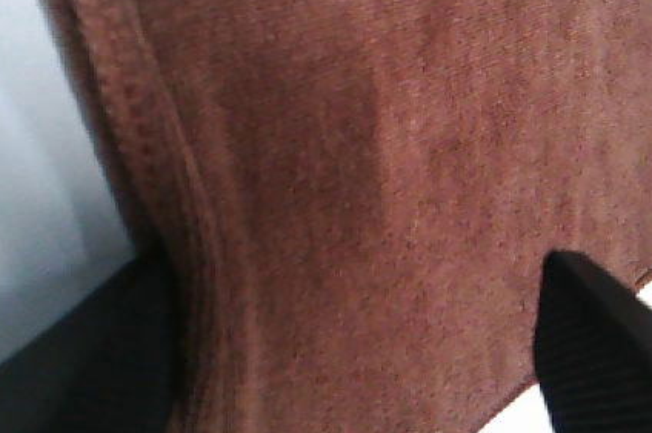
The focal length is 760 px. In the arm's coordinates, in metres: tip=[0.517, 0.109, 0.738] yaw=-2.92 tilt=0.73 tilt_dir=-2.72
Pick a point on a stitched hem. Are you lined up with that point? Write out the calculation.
Stitched hem: pixel (125, 126)
Going straight down, the gripper lands at: (299, 277)
Offset right in the picture ≈ -0.029 m
Offset up in the picture ≈ 0.031 m
Picture right, in the arm's axes = (cos(yaw), sin(yaw)) = (cos(-2.92), sin(-2.92)) = (-0.976, -0.220)
Picture up, in the arm's axes = (-sin(yaw), cos(yaw)) = (0.220, -0.976)
Move = offset right * picture right + offset up * picture up = -0.029 * (-0.976, -0.220) + 0.031 * (0.220, -0.976) = (0.035, -0.024) m
New position = tip + move = (0.517, 0.109) + (0.035, -0.024) = (0.552, 0.085) m
Distance to move = sqrt(0.035^2 + (-0.024)^2) = 0.042 m
Lined up (within 0.02 m)? 0.042 >= 0.02, so no
